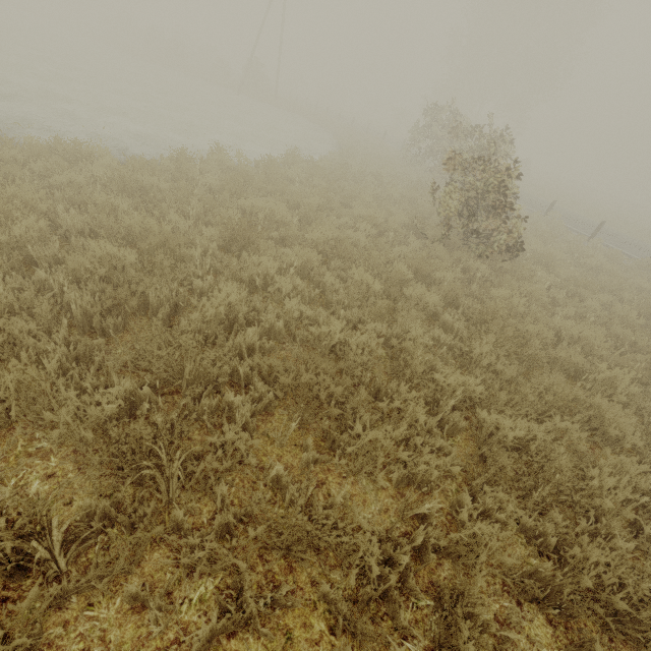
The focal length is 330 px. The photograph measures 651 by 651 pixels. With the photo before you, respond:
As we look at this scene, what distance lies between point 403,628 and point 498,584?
104 cm

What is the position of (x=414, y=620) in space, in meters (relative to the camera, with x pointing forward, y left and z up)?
(2.41, -0.66, -2.19)

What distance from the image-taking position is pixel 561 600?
2611mm

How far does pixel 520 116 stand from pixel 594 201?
13.4m

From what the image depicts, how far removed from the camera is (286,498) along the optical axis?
8.71 feet

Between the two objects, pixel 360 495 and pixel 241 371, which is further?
pixel 241 371

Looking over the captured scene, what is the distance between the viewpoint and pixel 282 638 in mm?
2156

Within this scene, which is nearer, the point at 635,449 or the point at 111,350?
the point at 111,350

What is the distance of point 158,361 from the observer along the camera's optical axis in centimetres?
329

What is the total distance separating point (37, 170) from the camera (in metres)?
5.95

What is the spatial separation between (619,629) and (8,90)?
20.1 meters

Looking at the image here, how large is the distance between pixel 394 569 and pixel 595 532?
223cm

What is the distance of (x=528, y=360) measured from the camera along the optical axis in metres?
5.38

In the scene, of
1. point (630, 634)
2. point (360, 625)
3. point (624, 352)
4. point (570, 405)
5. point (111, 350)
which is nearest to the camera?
point (360, 625)

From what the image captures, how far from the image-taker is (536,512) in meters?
3.18

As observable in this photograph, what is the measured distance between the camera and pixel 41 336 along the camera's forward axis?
3.27 meters

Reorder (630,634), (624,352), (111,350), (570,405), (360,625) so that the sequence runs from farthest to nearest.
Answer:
(624,352)
(570,405)
(111,350)
(630,634)
(360,625)

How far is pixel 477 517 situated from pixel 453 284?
13.0 ft

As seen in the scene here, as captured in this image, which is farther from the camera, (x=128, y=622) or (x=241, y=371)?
(x=241, y=371)

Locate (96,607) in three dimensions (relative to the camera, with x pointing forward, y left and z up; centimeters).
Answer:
(205, 144, -178)

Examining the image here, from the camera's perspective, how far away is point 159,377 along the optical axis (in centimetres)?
318
